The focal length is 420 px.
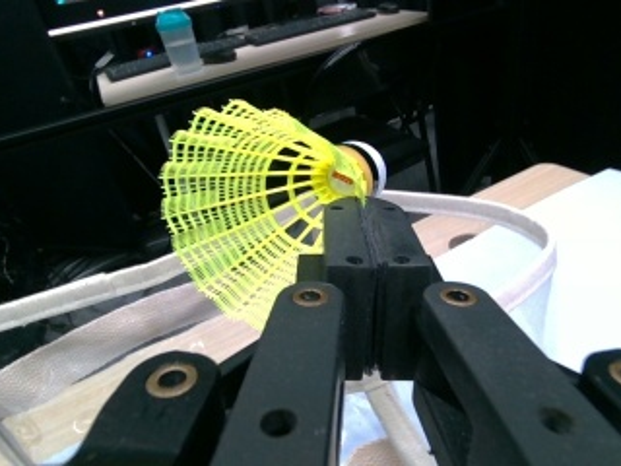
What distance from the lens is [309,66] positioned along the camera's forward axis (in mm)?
1040

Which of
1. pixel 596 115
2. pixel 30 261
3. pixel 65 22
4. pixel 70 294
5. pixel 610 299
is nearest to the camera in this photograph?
pixel 70 294

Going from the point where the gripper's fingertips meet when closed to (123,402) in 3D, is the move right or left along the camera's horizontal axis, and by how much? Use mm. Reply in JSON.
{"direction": "left", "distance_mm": 40}

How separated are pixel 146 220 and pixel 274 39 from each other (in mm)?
895

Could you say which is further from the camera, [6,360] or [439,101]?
[439,101]

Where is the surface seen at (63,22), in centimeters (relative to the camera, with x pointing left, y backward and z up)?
(73.5, -128.4, 62.7)

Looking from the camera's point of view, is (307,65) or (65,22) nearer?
(307,65)

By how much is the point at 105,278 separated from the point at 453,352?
16.8 cm

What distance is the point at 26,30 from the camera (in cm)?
122.7

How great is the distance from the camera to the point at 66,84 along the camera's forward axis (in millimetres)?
1309

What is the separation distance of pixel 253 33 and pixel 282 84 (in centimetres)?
40.5

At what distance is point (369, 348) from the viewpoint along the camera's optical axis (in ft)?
0.287

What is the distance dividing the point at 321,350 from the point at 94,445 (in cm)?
3.0

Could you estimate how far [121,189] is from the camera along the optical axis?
1.578 meters

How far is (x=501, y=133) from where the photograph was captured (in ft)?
4.649

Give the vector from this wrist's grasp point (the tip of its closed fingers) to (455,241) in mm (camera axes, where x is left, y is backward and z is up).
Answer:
(-164, -403, -9)

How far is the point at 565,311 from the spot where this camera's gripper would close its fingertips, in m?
0.357

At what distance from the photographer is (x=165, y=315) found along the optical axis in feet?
0.811

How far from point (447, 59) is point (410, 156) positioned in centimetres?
31.2

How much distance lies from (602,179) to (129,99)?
3.205ft

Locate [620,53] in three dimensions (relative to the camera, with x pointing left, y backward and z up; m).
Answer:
(-0.741, -0.963, 0.430)

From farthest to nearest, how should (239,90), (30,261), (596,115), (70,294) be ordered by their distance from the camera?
1. (30,261)
2. (596,115)
3. (239,90)
4. (70,294)

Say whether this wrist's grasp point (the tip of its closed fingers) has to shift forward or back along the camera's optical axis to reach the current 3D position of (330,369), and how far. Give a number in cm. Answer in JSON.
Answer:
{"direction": "back", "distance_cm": 5.3}

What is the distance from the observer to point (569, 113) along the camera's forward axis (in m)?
1.170

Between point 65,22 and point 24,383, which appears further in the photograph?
point 65,22

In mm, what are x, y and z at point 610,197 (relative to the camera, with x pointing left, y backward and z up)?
(-383, -515, 46)

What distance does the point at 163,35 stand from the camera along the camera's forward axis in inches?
43.18
